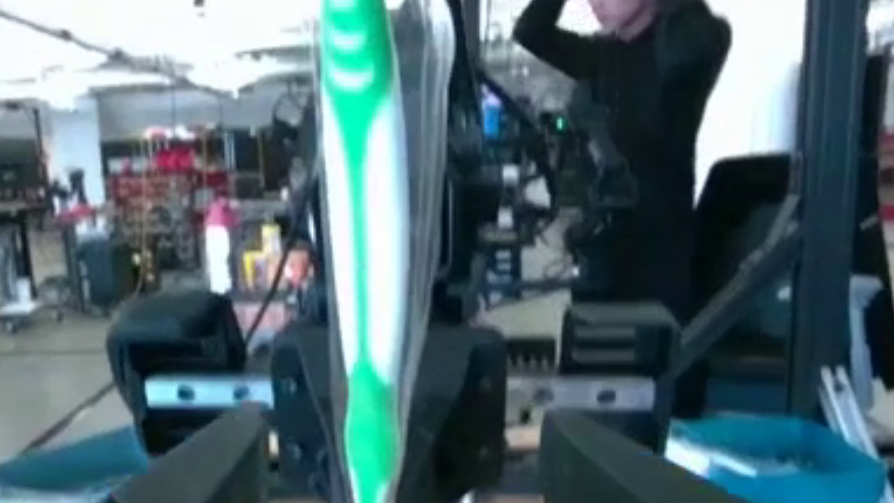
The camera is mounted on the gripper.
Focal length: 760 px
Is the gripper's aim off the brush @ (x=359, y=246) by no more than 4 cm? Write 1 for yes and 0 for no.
1
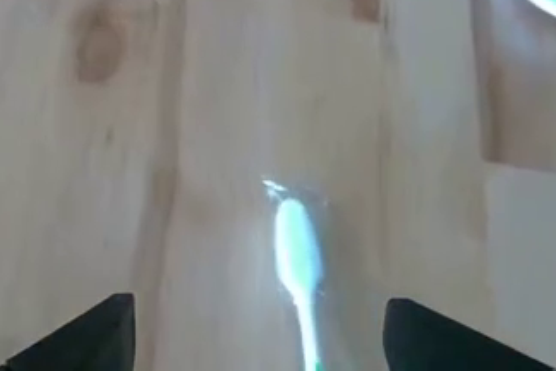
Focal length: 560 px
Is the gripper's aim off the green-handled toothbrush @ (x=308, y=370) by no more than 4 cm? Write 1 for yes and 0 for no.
0
